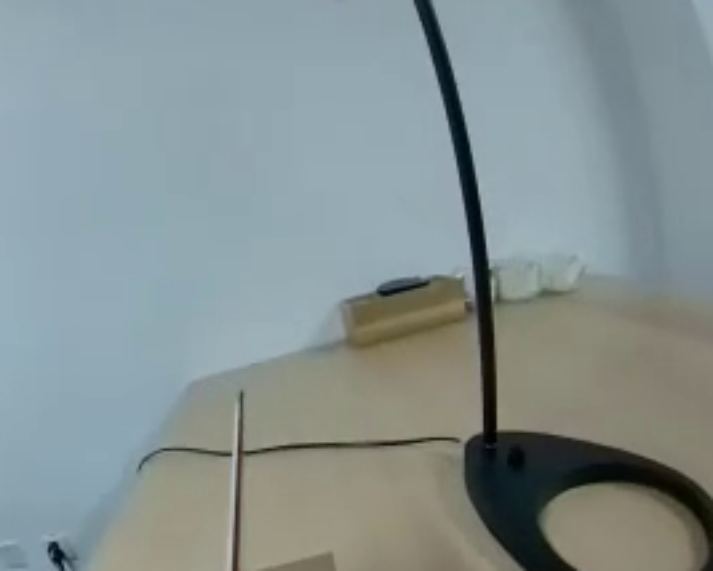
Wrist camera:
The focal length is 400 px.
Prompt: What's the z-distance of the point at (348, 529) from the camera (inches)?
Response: 11.3 in

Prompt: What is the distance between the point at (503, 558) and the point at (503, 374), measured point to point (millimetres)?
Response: 323 mm

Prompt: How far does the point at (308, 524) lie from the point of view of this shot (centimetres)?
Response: 30.0 cm

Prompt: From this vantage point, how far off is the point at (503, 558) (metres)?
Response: 0.235 m

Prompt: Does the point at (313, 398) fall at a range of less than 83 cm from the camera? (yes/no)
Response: Yes

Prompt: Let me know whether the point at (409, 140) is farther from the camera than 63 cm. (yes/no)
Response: Yes

